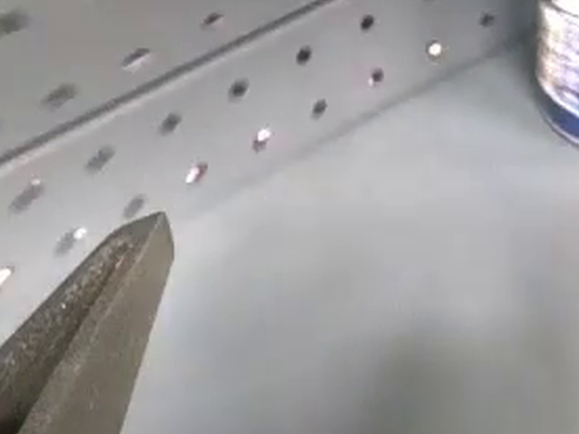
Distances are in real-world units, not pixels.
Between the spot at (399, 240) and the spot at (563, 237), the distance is 5.5 cm.
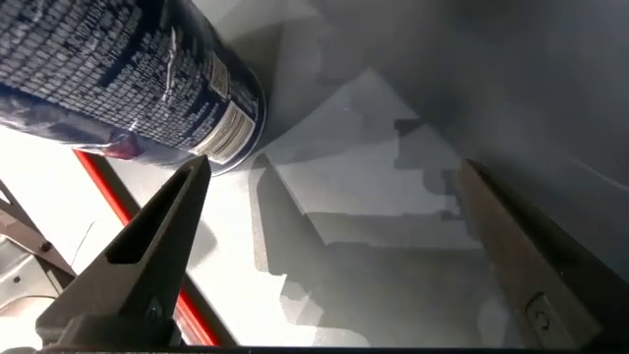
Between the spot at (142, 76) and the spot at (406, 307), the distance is 14.8 cm.
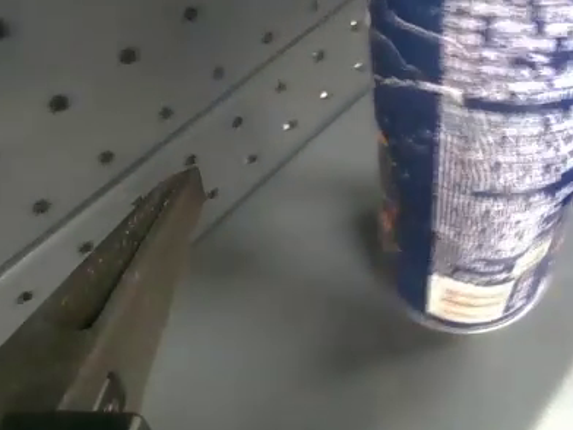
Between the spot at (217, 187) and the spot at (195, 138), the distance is 2.9 cm.
